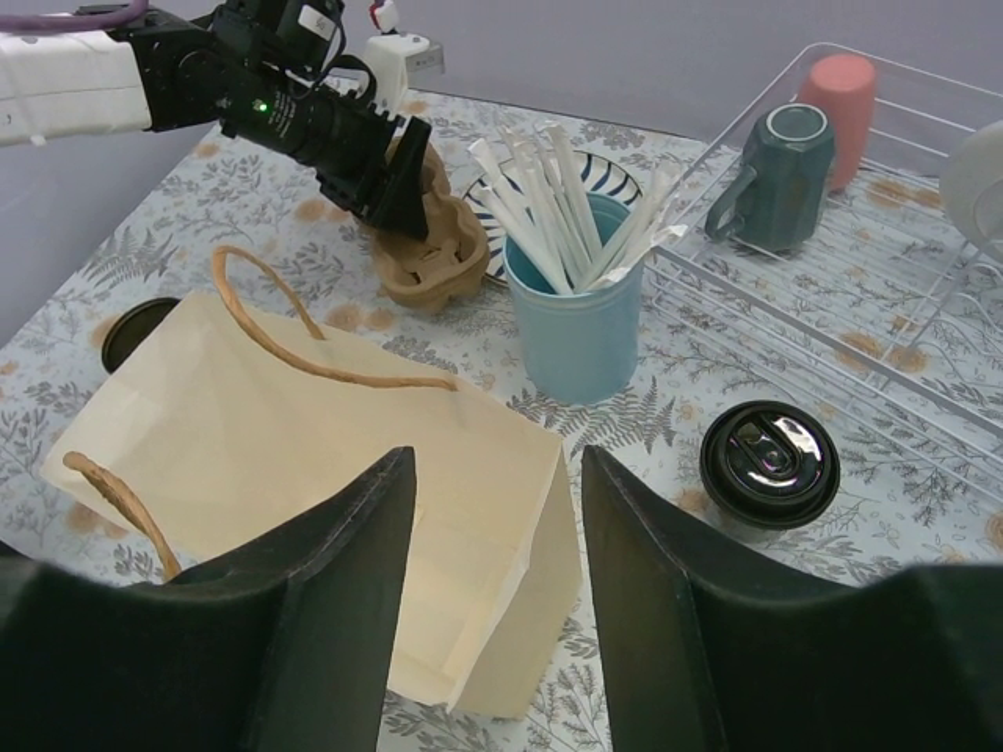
How wide is the dark coffee cup at [768, 210] where the fingers would close on it?

about 8.1 cm

nearer the camera? the striped plate or the bag

the bag

How far is the dark coffee cup at [768, 210] from me, looking through this camera?

about 55.4 cm

